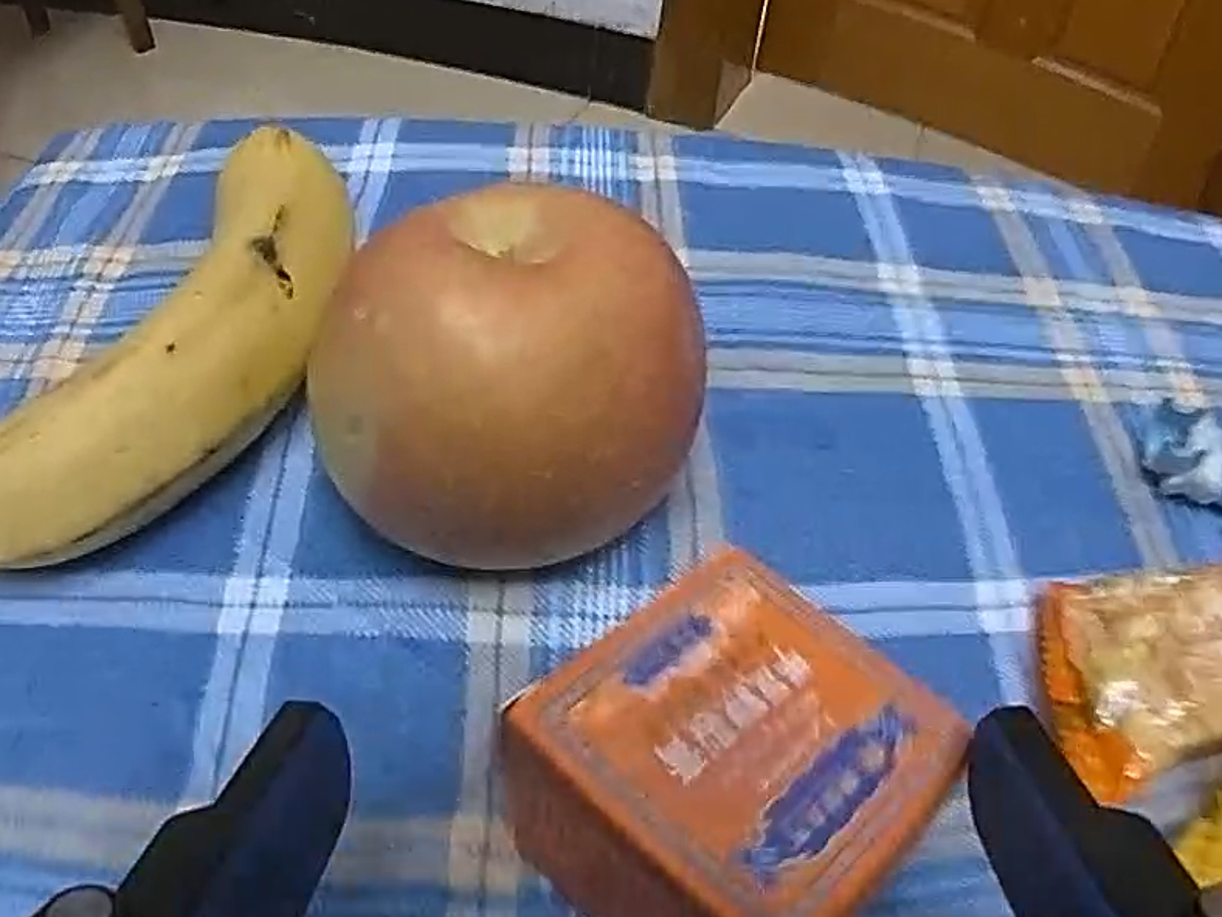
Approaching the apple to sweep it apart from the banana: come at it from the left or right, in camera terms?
left

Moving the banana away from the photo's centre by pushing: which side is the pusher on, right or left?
right

